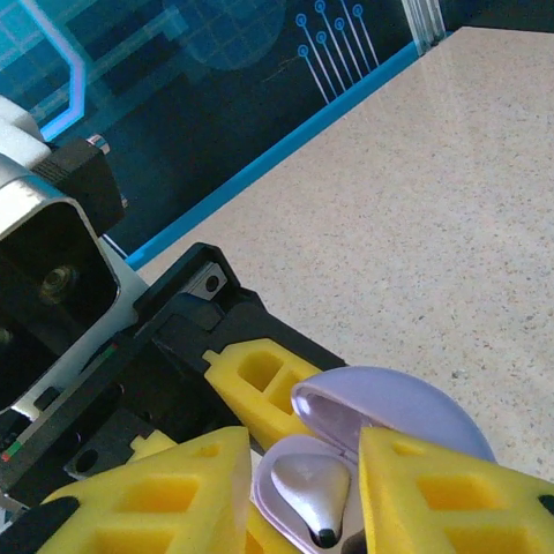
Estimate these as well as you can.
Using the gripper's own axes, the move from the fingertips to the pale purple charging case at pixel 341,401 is 0.01 m right, 0.01 m up and 0.00 m forward.
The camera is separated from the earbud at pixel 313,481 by 0.09 m.
